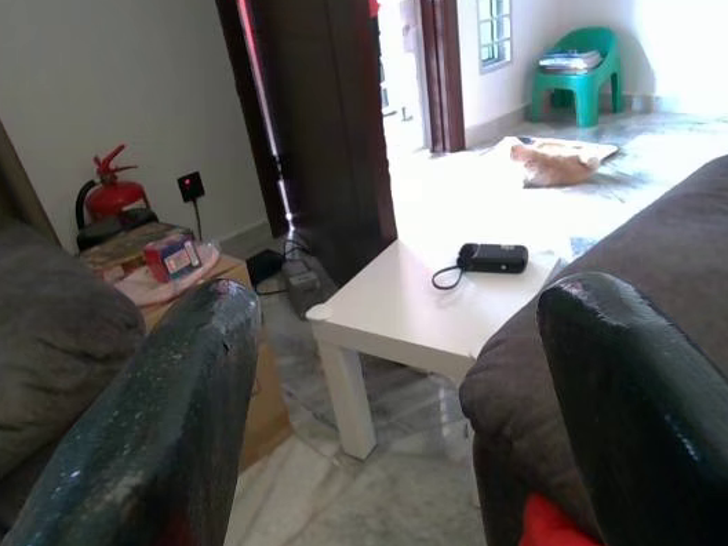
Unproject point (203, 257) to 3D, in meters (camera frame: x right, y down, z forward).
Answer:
(-0.282, -0.027, 0.972)

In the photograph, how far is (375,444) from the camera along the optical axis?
1.09 metres

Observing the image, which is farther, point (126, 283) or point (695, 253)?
point (126, 283)

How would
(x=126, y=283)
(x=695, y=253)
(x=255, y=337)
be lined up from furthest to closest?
(x=126, y=283) → (x=695, y=253) → (x=255, y=337)

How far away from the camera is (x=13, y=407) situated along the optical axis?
0.56 m

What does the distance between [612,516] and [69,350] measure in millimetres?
627

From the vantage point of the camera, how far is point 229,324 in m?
0.08

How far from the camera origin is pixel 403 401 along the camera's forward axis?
118.2 centimetres

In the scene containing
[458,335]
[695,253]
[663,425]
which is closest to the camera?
[663,425]

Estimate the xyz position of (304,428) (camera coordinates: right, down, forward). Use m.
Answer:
(-0.125, 0.324, 1.161)

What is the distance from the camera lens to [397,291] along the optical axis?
0.94 metres

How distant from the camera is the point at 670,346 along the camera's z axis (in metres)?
0.07

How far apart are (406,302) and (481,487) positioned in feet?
1.33

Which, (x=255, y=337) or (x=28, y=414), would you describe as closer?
(x=255, y=337)

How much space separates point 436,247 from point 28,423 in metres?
0.71

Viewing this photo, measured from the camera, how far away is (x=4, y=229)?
3.000 ft

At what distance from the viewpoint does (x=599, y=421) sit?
79 millimetres

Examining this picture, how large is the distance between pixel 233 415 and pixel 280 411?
3.501 ft

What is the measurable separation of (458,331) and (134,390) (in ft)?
2.57

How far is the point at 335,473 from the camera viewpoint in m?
1.05

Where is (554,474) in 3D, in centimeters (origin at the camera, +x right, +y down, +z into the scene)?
(13.8, 14.6, 40.2)

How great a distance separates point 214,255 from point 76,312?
37.3 centimetres

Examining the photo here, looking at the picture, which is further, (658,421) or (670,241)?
(670,241)
